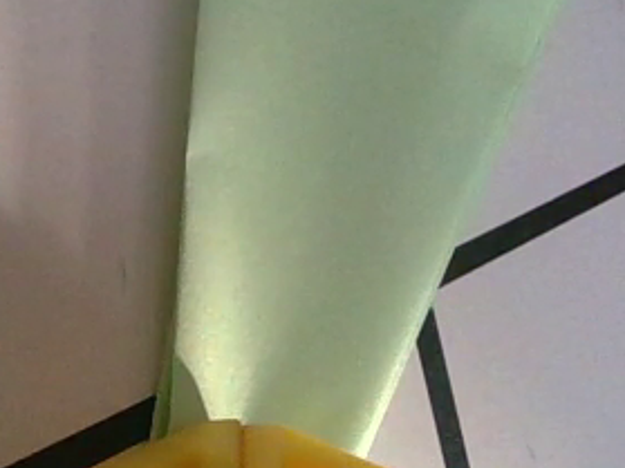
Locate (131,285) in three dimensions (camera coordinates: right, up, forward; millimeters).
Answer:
(-19, -5, 90)

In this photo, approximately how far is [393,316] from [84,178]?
4.2 centimetres

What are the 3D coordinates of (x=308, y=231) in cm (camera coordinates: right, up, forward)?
(-0.1, 0.0, 10.1)

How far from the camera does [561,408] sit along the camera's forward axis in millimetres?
132

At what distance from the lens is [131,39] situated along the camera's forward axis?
8.8 centimetres

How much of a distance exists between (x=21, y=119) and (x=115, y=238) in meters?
0.01

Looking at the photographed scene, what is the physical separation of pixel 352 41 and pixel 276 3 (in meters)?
0.01

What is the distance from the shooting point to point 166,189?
3.61 inches

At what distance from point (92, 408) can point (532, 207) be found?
6.8cm

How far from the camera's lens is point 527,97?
0.408 feet

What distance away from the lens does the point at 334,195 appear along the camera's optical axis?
103 millimetres

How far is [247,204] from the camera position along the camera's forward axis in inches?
3.78

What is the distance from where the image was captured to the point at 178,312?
93 millimetres

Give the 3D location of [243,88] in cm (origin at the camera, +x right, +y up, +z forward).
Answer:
(-0.8, 1.6, 9.5)

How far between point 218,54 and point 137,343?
3.1 cm

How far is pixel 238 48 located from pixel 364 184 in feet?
0.07

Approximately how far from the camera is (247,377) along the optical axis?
97 mm

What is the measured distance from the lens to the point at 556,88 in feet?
0.42

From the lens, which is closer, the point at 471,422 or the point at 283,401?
the point at 283,401
